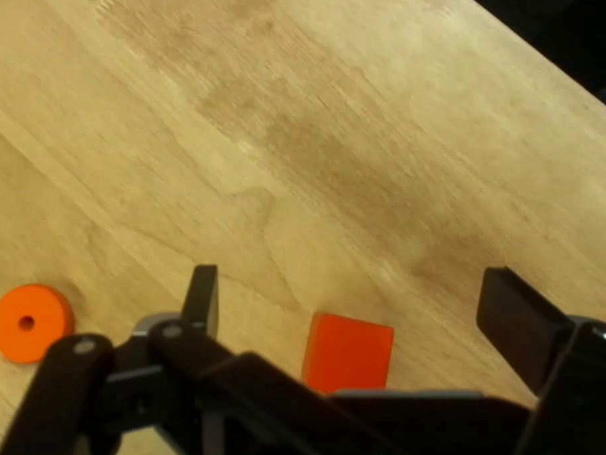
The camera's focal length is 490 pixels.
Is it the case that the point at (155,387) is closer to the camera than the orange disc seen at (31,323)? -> yes
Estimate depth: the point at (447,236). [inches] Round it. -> 10 in.
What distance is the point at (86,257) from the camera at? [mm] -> Around 235 mm.
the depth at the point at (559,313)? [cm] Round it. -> Roughly 13 cm from the viewpoint.
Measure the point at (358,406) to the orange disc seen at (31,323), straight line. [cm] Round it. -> I'd say 19 cm.
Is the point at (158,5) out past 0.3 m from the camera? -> no
